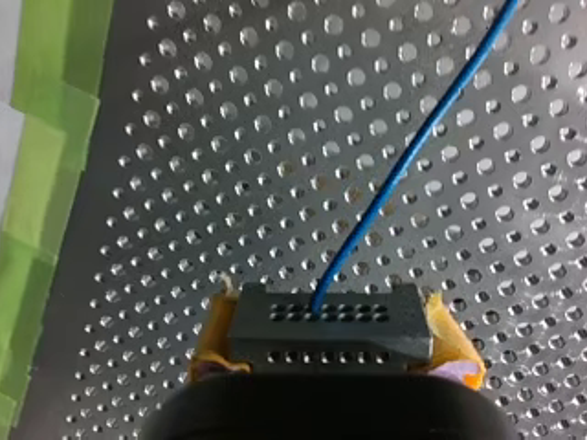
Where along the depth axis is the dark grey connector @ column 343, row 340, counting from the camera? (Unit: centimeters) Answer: 11.9
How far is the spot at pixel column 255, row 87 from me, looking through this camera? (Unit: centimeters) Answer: 29.9
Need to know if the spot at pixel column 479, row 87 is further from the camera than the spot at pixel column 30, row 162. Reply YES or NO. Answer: NO
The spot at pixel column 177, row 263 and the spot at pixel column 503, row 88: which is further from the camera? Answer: spot at pixel column 177, row 263
